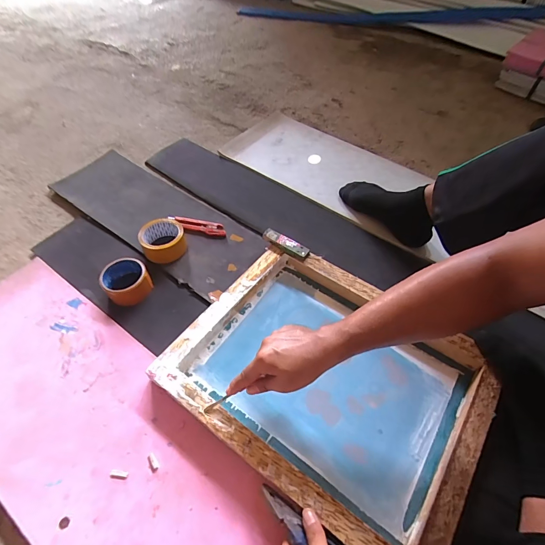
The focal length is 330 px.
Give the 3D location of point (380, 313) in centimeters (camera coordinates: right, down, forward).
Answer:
(13.9, 5.3, 41.8)

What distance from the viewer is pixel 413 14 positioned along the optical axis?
1457 mm

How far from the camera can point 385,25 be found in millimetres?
1453

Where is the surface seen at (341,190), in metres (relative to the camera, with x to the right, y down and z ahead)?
(0.174, -0.205, 0.813)

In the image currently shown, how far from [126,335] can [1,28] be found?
1705mm

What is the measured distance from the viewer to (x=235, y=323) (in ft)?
2.04

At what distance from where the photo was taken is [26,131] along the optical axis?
1029 mm

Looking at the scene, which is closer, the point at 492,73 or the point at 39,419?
the point at 39,419

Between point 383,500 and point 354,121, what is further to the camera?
point 354,121

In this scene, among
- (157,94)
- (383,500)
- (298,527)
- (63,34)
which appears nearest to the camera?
(298,527)

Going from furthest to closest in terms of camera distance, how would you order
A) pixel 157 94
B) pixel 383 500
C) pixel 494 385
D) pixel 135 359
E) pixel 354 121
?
pixel 157 94 > pixel 354 121 > pixel 135 359 > pixel 494 385 > pixel 383 500

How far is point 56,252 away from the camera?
72.4 cm

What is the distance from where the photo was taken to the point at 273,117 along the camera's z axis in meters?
1.05

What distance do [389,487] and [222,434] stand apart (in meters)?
0.25

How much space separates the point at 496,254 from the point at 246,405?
0.41 meters

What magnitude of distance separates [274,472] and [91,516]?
10.07 inches

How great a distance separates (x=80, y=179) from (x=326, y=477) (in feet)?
2.93

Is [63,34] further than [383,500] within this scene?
Yes

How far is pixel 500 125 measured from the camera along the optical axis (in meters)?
0.99

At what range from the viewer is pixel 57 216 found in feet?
2.65

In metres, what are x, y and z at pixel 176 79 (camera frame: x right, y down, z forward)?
(-0.351, -0.712, 1.211)

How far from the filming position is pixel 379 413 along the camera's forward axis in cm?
52.7

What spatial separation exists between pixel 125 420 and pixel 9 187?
723 mm
